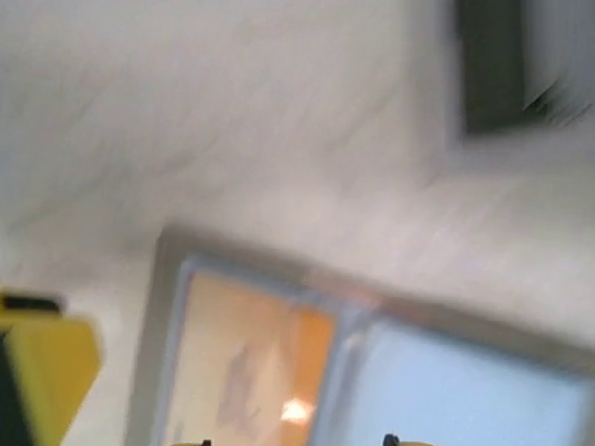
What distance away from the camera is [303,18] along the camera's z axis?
0.627 ft

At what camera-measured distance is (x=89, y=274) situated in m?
0.237

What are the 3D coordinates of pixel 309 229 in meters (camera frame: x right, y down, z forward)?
(0.004, 0.002, 0.196)

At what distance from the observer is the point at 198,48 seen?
0.682 ft

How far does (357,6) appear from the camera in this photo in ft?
0.602

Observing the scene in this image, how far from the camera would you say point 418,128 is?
0.586ft

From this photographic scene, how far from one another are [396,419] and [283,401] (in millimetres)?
38

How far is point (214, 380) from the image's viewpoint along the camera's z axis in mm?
205

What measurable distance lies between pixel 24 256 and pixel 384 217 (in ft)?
0.525

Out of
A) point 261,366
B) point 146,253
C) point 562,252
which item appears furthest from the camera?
point 146,253

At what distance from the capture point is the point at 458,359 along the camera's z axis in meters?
0.169

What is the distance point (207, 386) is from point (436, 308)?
0.085m

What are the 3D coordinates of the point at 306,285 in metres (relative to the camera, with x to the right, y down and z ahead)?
(0.003, 0.020, 0.192)

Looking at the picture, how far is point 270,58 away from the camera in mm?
197

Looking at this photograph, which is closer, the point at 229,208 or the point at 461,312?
the point at 461,312

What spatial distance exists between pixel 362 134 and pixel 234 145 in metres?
0.046

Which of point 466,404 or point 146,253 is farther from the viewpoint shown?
point 146,253

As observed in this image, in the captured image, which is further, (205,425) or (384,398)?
(205,425)

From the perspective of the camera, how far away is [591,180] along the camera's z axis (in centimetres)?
16.1

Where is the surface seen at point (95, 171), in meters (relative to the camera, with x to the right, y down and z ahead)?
(-0.079, -0.020, 0.231)

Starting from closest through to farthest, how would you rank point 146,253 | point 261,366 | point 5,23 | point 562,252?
point 562,252 < point 261,366 < point 146,253 < point 5,23

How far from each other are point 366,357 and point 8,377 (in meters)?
0.100

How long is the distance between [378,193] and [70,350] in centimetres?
10.1
